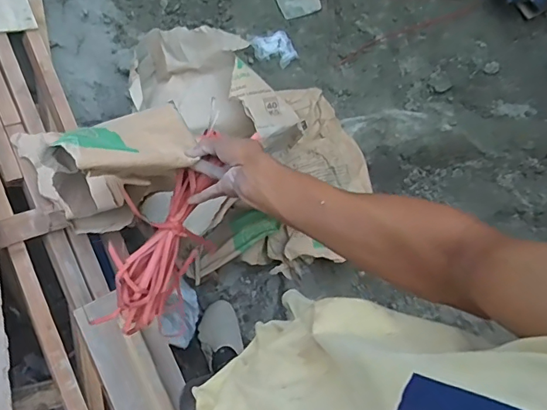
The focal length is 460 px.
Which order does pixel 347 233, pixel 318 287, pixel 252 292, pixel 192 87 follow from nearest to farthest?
pixel 347 233
pixel 192 87
pixel 318 287
pixel 252 292

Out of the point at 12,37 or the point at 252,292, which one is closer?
the point at 12,37

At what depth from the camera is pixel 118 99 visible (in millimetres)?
1400

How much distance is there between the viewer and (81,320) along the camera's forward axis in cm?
98.5

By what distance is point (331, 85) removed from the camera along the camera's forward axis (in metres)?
1.695

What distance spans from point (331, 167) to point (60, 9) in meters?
0.911

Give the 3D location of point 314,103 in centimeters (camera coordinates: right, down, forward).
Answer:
(12.4, -32.3, 147.5)

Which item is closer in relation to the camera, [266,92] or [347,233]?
[347,233]

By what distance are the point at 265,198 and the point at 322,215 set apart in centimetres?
7.0

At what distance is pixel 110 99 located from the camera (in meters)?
1.379

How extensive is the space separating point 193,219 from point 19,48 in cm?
61.4

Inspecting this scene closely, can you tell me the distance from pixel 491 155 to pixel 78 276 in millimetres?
1252

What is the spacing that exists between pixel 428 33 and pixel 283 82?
1.832 ft

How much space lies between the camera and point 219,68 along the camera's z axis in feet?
3.718

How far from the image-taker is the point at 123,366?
0.999 metres

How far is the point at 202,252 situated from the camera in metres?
1.269

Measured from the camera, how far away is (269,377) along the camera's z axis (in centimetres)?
46.0

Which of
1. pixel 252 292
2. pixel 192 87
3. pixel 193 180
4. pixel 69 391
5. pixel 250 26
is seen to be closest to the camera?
pixel 193 180

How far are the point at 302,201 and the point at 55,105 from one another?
0.846 metres

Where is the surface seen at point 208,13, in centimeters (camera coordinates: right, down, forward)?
(-24.4, -71.8, 167.7)

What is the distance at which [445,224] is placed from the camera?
1.359ft

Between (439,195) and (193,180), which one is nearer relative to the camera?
(193,180)

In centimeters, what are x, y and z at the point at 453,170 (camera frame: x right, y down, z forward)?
(55.5, -11.4, 153.5)
